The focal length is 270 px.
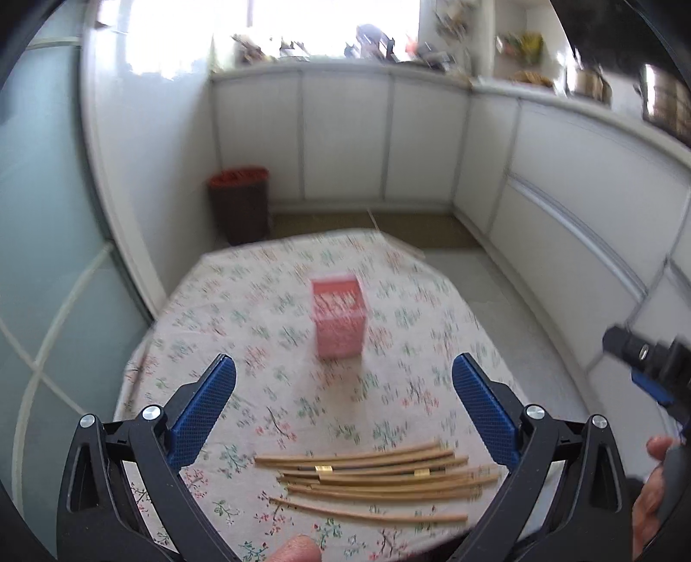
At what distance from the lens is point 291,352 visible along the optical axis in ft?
1.328

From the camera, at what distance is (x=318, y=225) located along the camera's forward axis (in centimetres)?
124.1

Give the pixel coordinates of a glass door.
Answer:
(43, 260)

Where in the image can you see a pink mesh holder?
(339,318)

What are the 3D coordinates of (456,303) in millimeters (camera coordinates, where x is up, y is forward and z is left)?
(-40, 500, -221)

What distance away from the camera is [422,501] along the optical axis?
0.231 metres

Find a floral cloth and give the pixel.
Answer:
(268,294)

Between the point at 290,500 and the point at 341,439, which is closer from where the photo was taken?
the point at 290,500

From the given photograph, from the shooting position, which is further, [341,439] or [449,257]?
[449,257]

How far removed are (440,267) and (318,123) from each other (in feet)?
2.679

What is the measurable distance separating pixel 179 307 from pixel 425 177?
4.048ft

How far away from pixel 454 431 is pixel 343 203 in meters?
1.190

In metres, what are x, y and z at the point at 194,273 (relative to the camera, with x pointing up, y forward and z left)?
(0.023, 0.542, 0.345)

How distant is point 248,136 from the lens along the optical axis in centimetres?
101.2

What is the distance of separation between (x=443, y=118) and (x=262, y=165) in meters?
0.895

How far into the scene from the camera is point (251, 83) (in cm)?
85.0

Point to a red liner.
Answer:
(249,175)

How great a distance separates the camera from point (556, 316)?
0.669 metres

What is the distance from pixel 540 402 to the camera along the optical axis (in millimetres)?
561

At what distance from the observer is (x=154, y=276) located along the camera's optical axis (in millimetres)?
449

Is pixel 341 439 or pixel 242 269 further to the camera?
pixel 242 269
